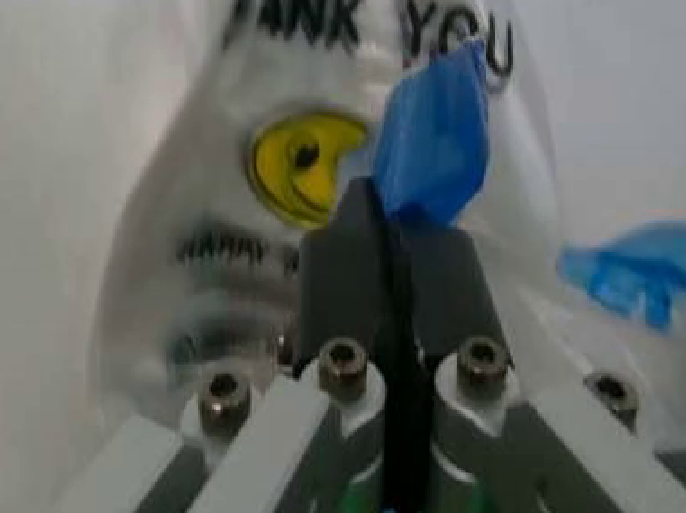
camera-to-pixel <343, 126> distance	41.3 centimetres
depth reading for pixel <240, 83>	39.8 centimetres
pixel <616, 171> camera depth	55.0 centimetres
sensor-to-pixel <249, 321> distance	45.4 centimetres
nearest pick (pixel <625, 27>, pixel <81, 231>)	pixel <81, 231>
sensor-to-pixel <222, 171> distance	41.2 centimetres
